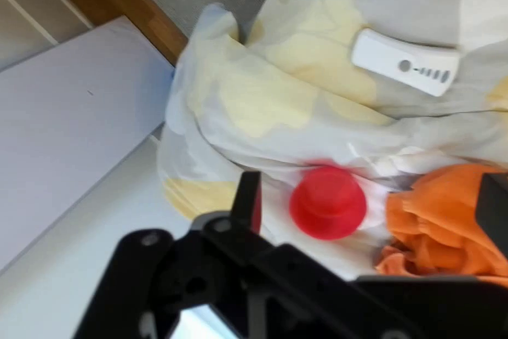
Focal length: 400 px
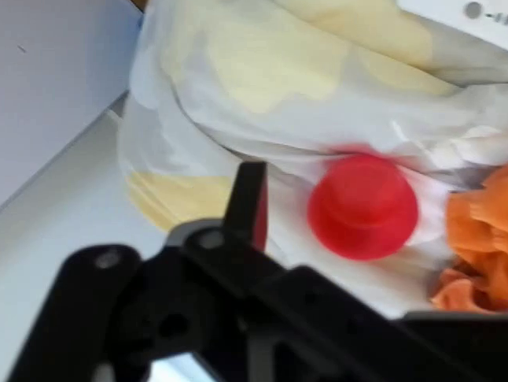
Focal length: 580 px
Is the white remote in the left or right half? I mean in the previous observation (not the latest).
Right.
